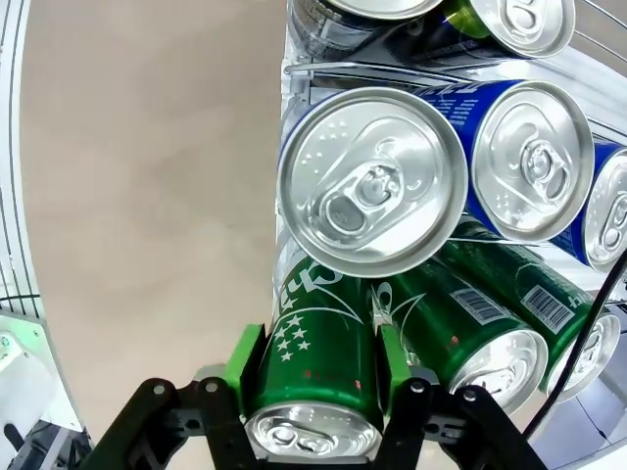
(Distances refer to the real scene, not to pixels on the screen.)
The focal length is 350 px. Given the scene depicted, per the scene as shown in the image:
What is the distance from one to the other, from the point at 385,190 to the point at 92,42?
9.30 inches

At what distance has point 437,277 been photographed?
0.538 feet

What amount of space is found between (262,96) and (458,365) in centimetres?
18.9

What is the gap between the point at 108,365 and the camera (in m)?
0.281

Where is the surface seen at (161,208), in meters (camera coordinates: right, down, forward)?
(-0.107, -0.026, 0.232)

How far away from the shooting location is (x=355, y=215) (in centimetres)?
9.3

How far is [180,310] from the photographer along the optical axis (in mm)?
262

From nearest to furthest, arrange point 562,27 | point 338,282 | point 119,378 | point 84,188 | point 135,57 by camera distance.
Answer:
point 562,27
point 338,282
point 135,57
point 84,188
point 119,378

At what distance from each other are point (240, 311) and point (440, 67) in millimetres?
219

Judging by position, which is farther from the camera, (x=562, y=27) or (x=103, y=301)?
(x=103, y=301)

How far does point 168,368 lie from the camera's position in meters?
0.284

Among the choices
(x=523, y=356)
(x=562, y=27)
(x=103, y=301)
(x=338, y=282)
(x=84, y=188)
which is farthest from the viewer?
(x=103, y=301)

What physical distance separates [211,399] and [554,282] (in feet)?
0.513

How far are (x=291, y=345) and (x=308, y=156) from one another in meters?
0.064

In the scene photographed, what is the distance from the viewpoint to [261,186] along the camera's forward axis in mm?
231

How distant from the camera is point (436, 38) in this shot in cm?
12.7

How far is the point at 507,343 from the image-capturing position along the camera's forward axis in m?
0.115

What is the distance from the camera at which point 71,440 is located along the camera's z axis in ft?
4.955

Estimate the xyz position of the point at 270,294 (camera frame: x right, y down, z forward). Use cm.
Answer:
(-3.1, 3.7, 26.0)

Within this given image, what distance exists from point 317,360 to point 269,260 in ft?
0.490

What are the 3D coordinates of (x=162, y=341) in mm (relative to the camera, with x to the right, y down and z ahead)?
(-127, 82, 272)

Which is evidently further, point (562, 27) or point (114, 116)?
point (114, 116)

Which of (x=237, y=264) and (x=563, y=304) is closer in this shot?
(x=563, y=304)
